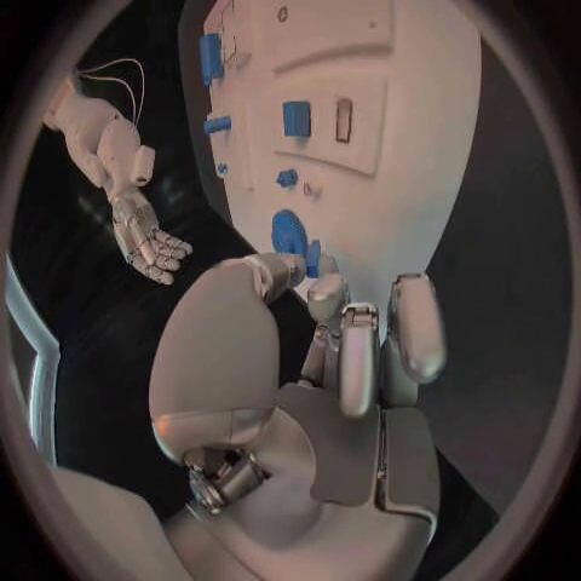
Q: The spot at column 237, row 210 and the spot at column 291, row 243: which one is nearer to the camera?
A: spot at column 291, row 243
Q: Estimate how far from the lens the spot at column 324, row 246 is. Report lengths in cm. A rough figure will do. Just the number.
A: 16
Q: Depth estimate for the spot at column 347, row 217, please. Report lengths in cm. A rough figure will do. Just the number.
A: 12
